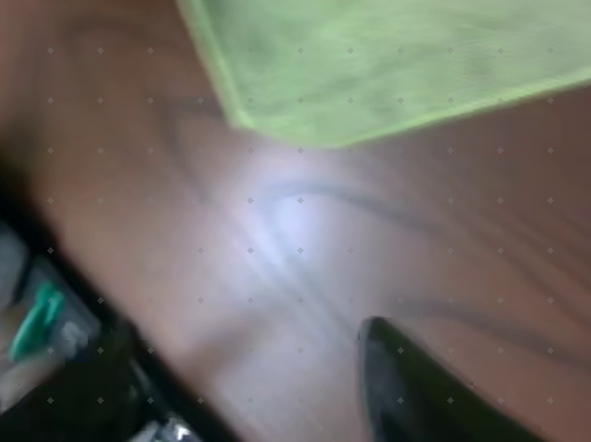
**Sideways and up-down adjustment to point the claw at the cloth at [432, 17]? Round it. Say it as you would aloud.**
Nine centimetres right / five centimetres up.

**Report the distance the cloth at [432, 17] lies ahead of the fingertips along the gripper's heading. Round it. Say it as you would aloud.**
Sixteen centimetres.

